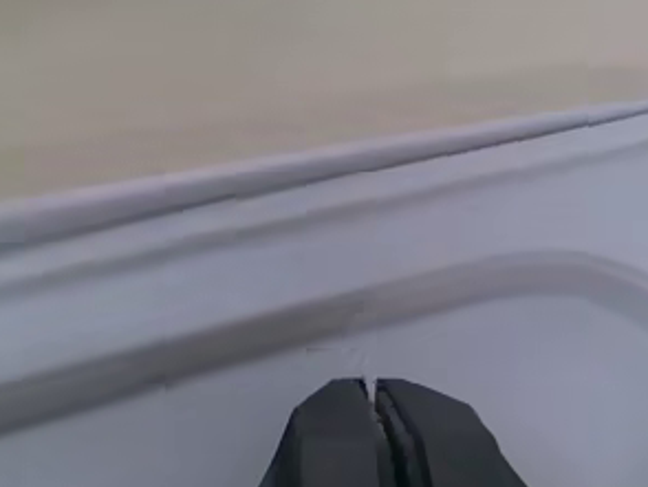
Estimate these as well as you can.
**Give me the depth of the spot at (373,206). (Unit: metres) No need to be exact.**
0.11 metres

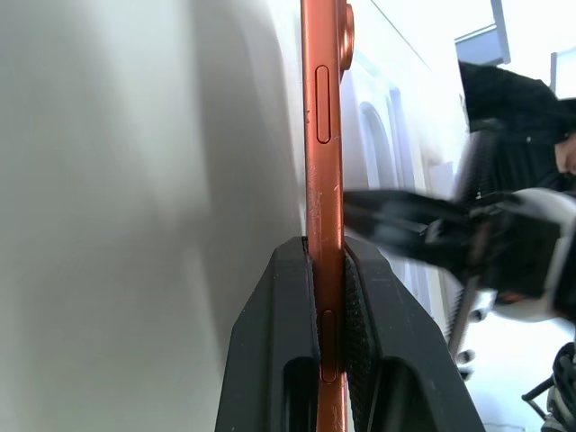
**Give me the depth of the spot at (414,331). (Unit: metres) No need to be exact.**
0.06 metres

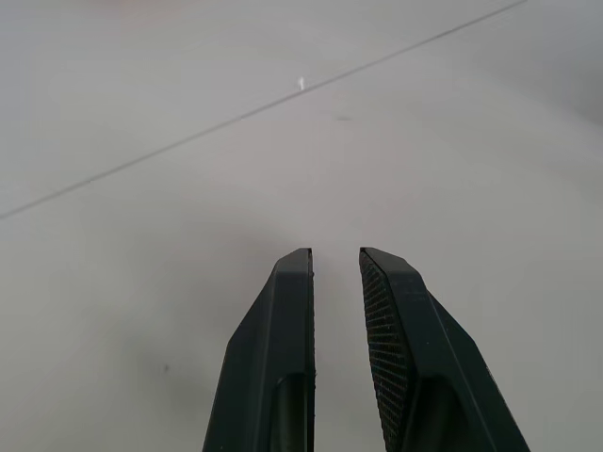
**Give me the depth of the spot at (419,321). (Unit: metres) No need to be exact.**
0.07 metres

